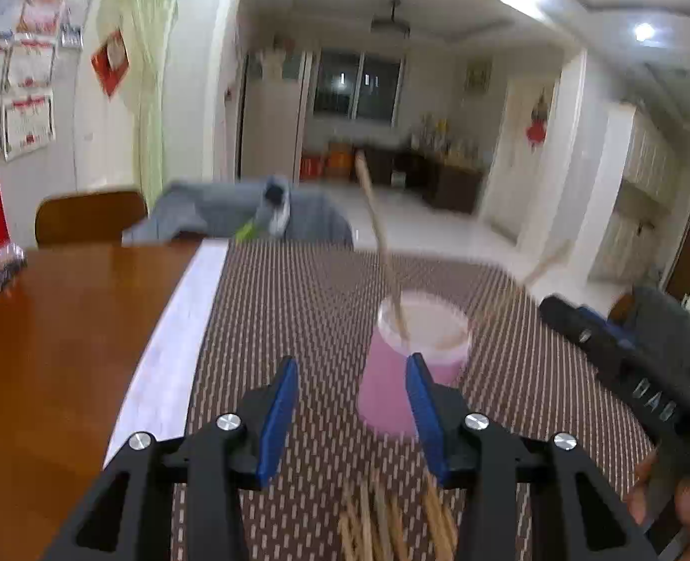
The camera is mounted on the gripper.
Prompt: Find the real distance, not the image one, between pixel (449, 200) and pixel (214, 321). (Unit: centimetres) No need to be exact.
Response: 377 centimetres

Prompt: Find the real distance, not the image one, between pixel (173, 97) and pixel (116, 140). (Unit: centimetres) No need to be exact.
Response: 55 centimetres

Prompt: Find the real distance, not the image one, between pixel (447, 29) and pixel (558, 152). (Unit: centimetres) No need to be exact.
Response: 244 centimetres

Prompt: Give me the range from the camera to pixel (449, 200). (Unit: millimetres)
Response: 3657 millimetres

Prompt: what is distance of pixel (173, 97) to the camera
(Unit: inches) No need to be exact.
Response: 62 inches

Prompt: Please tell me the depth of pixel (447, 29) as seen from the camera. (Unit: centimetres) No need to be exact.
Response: 305 centimetres

